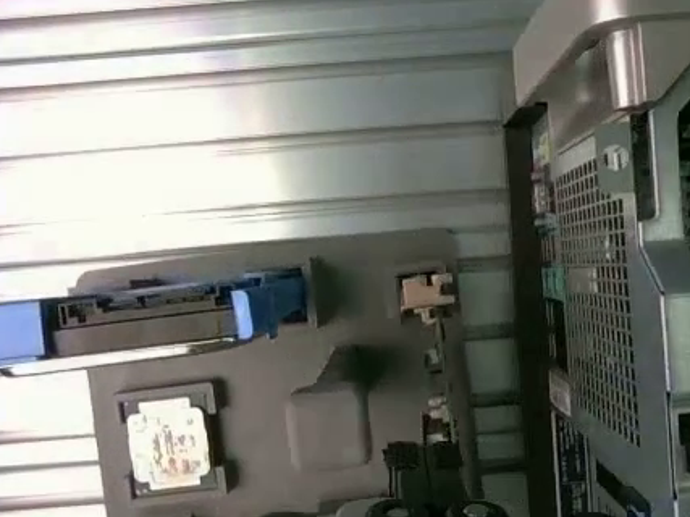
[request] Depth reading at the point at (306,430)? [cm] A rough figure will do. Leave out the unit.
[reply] 23
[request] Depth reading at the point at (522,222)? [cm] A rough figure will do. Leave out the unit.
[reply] 35
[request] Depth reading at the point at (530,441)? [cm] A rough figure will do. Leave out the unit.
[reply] 35
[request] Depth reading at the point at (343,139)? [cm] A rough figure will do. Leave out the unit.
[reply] 37
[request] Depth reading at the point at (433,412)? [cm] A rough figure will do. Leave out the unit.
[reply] 30
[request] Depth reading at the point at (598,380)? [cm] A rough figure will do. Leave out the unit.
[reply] 26
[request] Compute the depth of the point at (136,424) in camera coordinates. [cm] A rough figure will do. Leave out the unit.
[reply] 36
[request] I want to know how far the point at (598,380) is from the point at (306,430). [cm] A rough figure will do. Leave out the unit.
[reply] 13
